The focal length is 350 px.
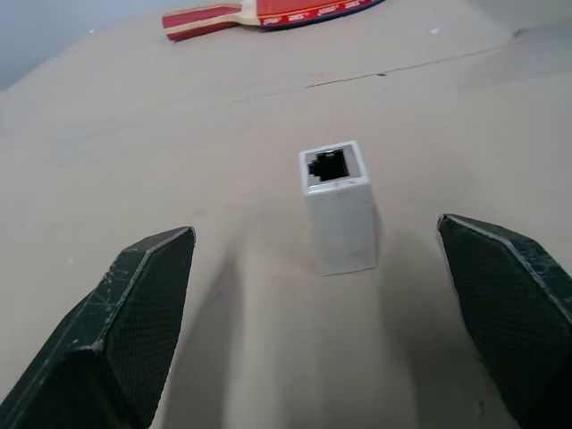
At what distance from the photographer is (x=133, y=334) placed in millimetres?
63

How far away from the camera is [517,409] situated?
6.6cm

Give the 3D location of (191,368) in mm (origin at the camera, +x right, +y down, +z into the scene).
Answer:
(-27, 43, 99)

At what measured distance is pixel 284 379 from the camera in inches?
3.61

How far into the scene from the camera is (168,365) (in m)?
0.078

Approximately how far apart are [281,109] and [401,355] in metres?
0.160

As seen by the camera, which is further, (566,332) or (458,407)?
(458,407)

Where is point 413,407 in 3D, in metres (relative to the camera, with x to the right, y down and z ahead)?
(0.029, 0.044, 0.079)

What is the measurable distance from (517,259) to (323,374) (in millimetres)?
53

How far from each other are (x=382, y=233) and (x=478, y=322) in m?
0.045

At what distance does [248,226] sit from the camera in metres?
0.138

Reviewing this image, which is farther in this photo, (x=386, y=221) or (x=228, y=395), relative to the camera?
(x=386, y=221)

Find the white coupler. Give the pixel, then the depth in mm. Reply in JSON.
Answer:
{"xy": [337, 205], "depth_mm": 94}

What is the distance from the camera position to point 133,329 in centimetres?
6.3

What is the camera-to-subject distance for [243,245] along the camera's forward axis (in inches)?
5.15

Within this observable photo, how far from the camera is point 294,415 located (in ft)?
0.279

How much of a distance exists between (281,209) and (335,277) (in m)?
0.040
